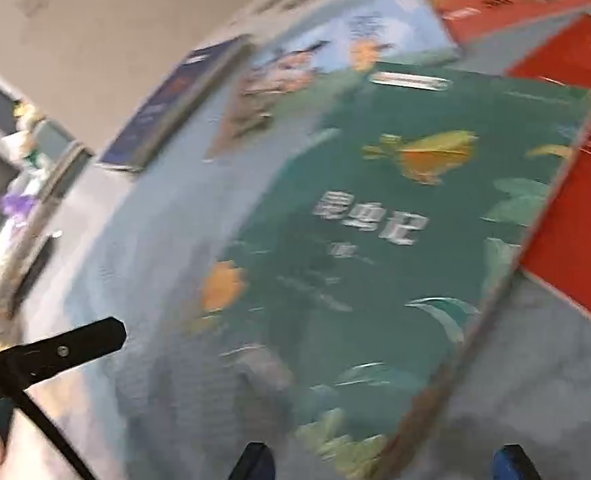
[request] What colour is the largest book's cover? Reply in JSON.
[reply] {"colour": "dark green"}
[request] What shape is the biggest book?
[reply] The biggest book is rectangular.
[request] Estimate the distance that separates the light blue picture book seen at [335, 56] and the dark blue book seen at [170, 103].
[reply] Around 23.4 centimeters.
[request] Is it the dark blue book seen at [170, 103] or the light blue picture book seen at [335, 56] that's closer to the camera?
[reply] The light blue picture book.
[request] Roughly how far is the point at [241, 284] from the point at [263, 302] in the actual scene?
[reply] Around 2.5 centimeters.
[request] the point at [263, 302] or the point at [416, 301] nearer to camera
[reply] The point at [416, 301].
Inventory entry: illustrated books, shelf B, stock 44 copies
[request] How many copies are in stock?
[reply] 44 copies
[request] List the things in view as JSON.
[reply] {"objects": ["dark green book", "dark blue book", "light blue picture book", "red book-like items", "grey-blue surface", "black gripper parts"]}
